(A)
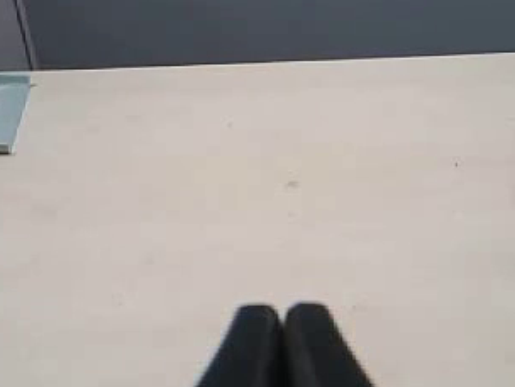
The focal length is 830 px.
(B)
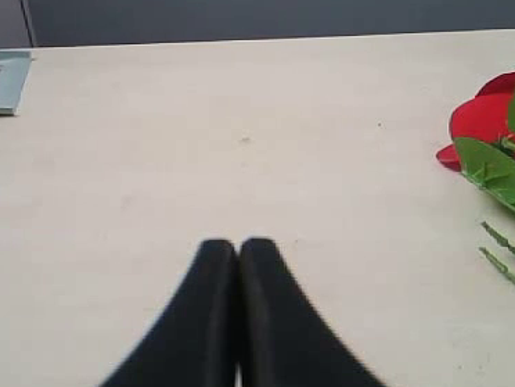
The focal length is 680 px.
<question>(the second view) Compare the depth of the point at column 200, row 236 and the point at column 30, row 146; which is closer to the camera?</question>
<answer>point at column 200, row 236</answer>
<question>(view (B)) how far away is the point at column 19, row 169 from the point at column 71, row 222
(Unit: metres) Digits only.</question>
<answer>0.086</answer>
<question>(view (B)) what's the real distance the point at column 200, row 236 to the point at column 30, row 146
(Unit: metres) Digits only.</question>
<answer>0.187</answer>
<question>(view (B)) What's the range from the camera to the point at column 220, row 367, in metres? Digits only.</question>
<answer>0.083</answer>
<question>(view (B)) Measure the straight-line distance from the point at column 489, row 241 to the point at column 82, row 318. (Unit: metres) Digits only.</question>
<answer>0.245</answer>
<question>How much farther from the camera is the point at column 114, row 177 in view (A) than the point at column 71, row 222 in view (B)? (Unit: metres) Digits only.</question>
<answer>0.085</answer>
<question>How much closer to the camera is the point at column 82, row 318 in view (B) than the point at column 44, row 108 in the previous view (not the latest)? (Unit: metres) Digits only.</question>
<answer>0.255</answer>
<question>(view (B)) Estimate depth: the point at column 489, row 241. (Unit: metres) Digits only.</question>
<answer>0.430</answer>
